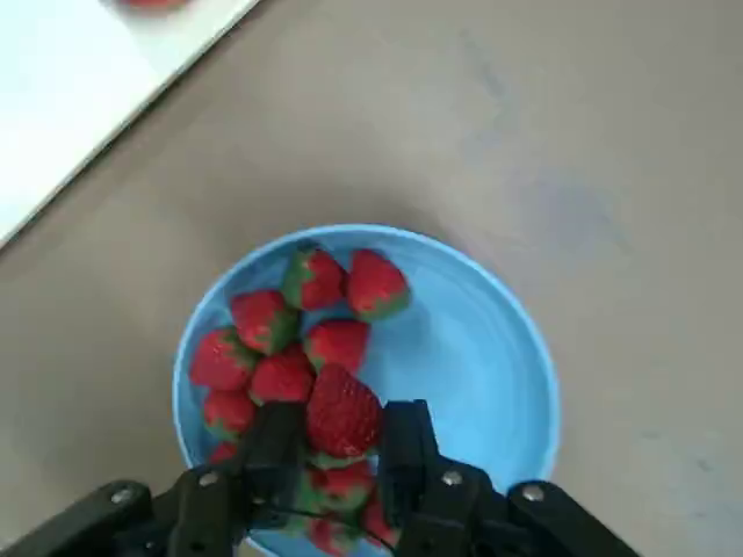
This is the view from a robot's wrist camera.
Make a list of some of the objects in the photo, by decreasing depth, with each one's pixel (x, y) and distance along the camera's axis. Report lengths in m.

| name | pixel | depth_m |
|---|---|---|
| blue plate | [466, 346] | 0.238 |
| white cutting board | [73, 73] | 0.233 |

